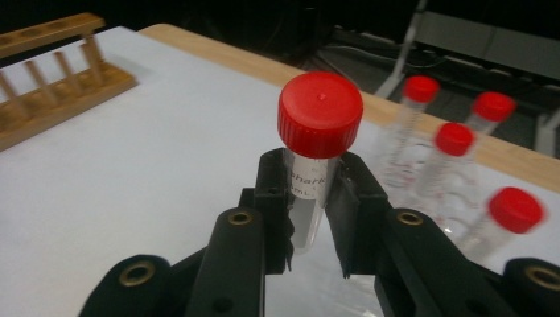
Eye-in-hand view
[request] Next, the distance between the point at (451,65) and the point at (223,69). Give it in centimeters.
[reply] Straight line: 185.1 centimeters.
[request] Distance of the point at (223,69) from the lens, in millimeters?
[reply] Somewhere near 458 millimeters.
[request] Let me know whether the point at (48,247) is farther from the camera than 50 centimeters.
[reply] no
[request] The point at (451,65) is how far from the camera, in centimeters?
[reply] Close to 181.3 centimeters.
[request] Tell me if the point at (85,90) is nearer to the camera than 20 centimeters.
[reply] no
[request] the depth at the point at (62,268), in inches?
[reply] Somewhere near 9.0 inches.
